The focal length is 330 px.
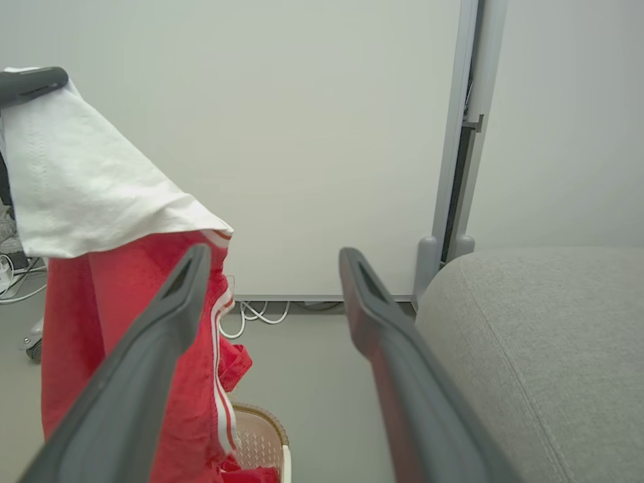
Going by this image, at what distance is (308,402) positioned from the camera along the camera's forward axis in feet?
2.158

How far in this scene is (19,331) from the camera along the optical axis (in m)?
0.806

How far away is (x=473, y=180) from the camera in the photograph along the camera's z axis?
724 mm

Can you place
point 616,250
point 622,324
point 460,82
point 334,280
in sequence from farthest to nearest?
1. point 334,280
2. point 460,82
3. point 616,250
4. point 622,324

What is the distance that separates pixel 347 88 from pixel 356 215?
0.264 m

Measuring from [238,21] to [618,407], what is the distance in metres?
0.717

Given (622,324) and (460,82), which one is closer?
(622,324)

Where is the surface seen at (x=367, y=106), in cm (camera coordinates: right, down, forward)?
(8.7, -26.2, 64.9)

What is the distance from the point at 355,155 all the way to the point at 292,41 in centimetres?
24.8

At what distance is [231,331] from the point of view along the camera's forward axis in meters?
0.829

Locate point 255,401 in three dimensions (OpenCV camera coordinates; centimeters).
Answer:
(-13.7, 32.7, 65.3)

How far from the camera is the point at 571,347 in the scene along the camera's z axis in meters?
0.316

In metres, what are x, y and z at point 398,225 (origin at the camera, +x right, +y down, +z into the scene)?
(0.167, -0.037, 0.764)

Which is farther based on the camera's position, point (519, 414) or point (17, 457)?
point (17, 457)

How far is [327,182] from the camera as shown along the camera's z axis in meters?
0.715

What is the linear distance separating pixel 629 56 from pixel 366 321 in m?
0.824

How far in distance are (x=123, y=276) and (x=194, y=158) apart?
0.577 meters

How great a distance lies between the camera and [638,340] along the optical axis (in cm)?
31.1

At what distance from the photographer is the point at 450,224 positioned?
78.5cm

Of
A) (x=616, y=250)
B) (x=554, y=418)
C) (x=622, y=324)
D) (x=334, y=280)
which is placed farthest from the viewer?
(x=334, y=280)

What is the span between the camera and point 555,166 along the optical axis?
0.709 m

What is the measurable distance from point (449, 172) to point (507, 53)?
0.749ft

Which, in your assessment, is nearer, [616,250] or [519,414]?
[519,414]
